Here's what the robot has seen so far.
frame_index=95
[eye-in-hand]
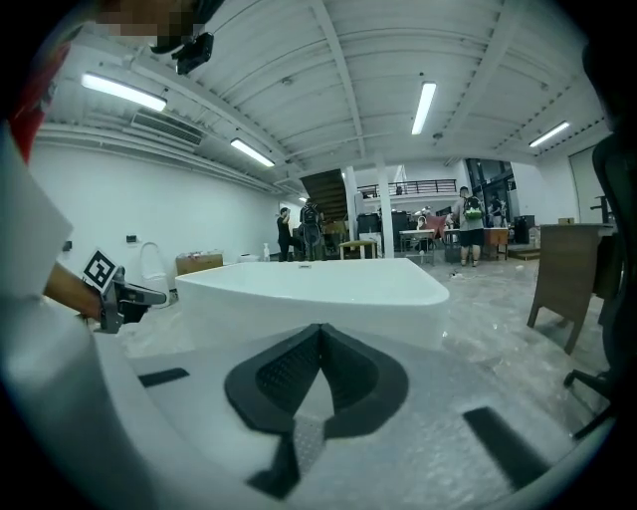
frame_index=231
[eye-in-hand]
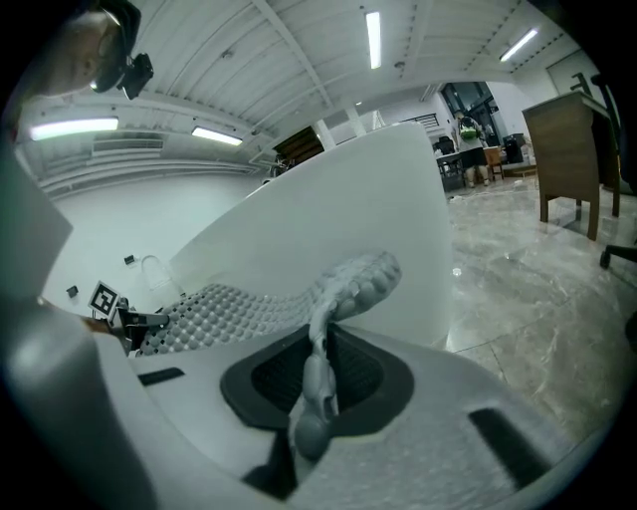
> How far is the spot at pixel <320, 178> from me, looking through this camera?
The camera is separated from the spot at pixel <320, 178> by 0.3 metres.
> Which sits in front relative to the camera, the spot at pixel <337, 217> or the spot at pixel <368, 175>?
Of the spot at pixel <337, 217> and the spot at pixel <368, 175>, the lower depth value goes to the spot at pixel <368, 175>.
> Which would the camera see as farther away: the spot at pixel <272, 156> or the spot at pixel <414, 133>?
Of the spot at pixel <272, 156> and the spot at pixel <414, 133>, the one with the larger depth is the spot at pixel <272, 156>.
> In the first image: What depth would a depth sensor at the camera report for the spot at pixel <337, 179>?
The distance between the lens and the spot at pixel <337, 179> is 4.3 metres.
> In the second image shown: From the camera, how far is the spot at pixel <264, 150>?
The spot at pixel <264, 150> lies at roughly 3.6 metres from the camera.
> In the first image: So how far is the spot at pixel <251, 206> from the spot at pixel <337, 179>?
The actual distance between the spot at pixel <251, 206> and the spot at pixel <337, 179> is close to 2.7 metres.
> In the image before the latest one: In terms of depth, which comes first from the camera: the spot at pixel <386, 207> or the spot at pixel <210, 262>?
Comparing the spot at pixel <386, 207> and the spot at pixel <210, 262>, the smaller distance from the camera belongs to the spot at pixel <210, 262>.
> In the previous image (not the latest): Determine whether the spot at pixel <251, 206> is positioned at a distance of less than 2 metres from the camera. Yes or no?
No.
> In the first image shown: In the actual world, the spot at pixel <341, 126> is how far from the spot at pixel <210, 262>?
The spot at pixel <210, 262> lies at a distance from the spot at pixel <341, 126> of about 3.4 metres.
